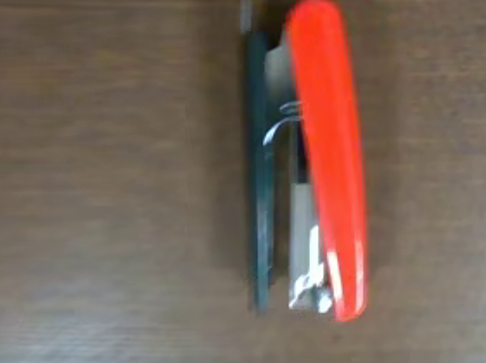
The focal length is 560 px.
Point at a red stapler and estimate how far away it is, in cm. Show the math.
Location: (301, 101)
Edge pixels: (299, 0), (310, 308)
Size in the image = √((310 - 299)² + (308 - 0)²) = 308 px
Actual size ≈ 10.2 cm
Distance = focal length · actual size / size in the image = 560 · 10.2 / 308 = 18.5 cm
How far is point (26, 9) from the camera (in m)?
0.19
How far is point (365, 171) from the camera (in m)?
0.20
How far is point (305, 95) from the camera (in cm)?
16.7
